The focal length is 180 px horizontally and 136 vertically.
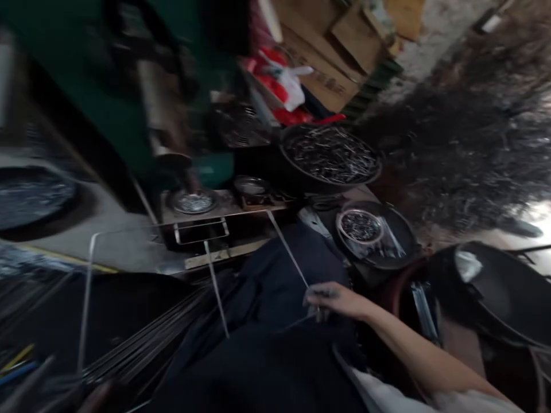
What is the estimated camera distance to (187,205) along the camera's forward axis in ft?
2.78

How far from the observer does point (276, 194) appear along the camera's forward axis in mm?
922

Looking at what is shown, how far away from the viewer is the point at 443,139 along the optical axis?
1121mm

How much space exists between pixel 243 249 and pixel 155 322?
45.6cm

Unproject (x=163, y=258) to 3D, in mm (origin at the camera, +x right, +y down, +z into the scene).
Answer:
(-499, 311, 920)

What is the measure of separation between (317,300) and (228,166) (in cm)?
75.0

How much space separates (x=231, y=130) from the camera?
1.832 feet

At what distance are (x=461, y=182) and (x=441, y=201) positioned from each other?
7.24 inches

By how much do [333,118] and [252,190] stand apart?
583 millimetres

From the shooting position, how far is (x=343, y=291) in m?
0.33

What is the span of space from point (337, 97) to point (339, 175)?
63.6cm

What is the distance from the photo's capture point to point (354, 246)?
0.66 meters

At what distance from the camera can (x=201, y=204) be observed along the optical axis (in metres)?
0.86

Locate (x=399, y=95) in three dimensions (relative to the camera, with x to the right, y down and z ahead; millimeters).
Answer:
(1061, -1260, 1378)

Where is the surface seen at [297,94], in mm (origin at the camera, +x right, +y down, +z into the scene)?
(78, -502, 605)

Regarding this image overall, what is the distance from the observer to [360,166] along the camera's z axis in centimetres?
66.5

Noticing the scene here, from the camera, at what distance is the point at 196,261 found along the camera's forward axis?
82.5cm
